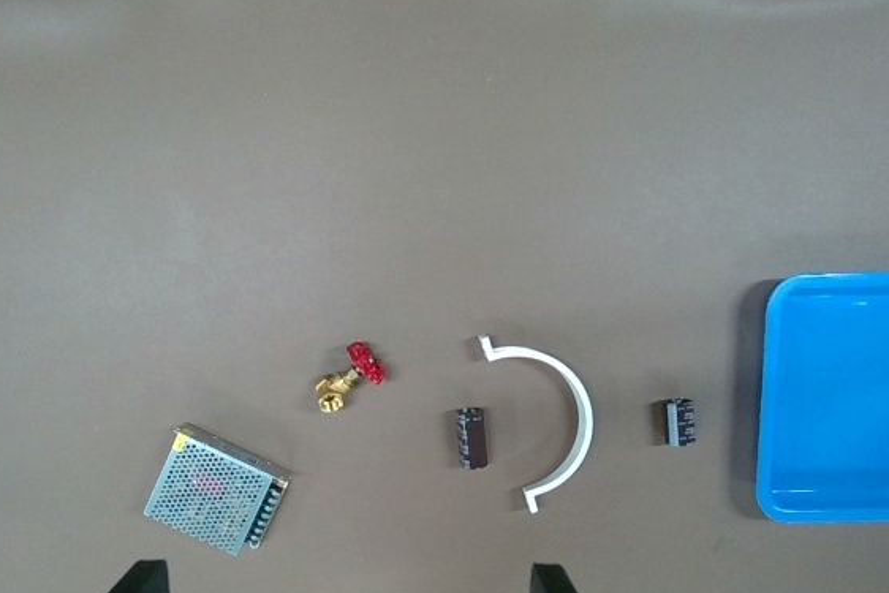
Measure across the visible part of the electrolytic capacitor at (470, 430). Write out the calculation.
Actual size ≈ 6.5 cm
Edges: (469, 407), (474, 468)
Apparent size = √((474 - 469)² + (468 - 407)²) = 61 px
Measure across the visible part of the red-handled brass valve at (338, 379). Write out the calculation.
Actual size ≈ 7.5 cm
Edges: (316, 394), (375, 357)
Apparent size = √((375 - 316)² + (394 - 357)²) = 70 px
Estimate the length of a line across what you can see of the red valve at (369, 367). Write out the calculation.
Actual size ≈ 5.0 cm
Edges: (351, 344), (381, 383)
Apparent size = √((381 - 351)² + (383 - 344)²) = 49 px
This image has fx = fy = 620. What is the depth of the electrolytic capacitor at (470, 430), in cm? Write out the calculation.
Depth = focal length × actual size / apparent size = 620 × 6.5 / 61 = 66.1 cm
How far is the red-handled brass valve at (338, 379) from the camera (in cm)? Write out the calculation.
Depth = focal length × actual size / apparent size = 620 × 7.5 / 70 = 66.4 cm
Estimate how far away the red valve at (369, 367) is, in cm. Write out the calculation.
Depth = focal length × actual size / apparent size = 620 × 5.0 / 49 = 63.3 cm
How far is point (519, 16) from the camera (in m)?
0.621
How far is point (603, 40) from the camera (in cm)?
62.3
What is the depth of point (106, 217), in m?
0.646
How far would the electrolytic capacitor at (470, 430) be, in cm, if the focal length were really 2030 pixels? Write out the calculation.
Depth = focal length × actual size / apparent size = 2030 × 6.5 / 61 = 216.3 cm
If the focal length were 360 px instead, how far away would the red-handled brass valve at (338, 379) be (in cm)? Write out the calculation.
Depth = focal length × actual size / apparent size = 360 × 7.5 / 70 = 38.6 cm
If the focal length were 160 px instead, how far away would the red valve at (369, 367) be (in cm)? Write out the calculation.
Depth = focal length × actual size / apparent size = 160 × 5.0 / 49 = 16.3 cm
